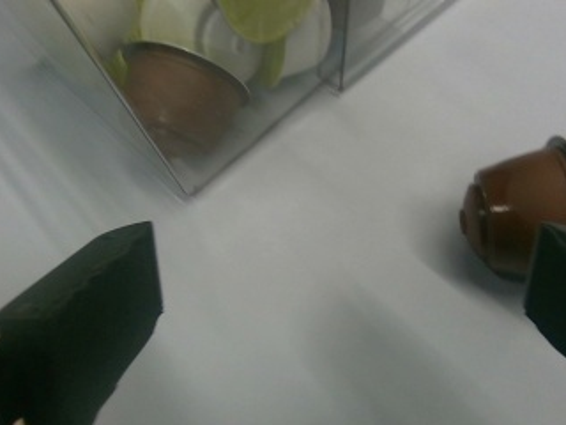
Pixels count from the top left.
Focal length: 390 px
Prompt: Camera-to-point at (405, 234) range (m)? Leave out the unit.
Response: 0.159

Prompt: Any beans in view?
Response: no

